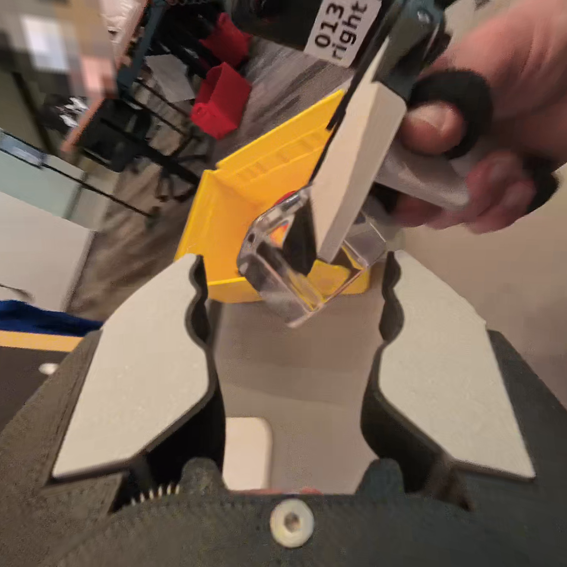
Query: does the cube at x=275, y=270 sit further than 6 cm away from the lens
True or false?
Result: True.
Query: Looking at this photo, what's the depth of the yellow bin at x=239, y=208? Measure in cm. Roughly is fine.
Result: 60 cm.
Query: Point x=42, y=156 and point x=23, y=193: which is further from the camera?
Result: Point x=23, y=193.
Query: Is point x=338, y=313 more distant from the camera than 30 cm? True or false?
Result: True.
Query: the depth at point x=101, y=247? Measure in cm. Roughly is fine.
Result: 425 cm.
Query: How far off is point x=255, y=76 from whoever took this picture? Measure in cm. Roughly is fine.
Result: 275 cm.
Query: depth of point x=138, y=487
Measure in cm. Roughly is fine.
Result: 6 cm.
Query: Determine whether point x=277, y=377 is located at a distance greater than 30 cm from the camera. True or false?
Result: True.
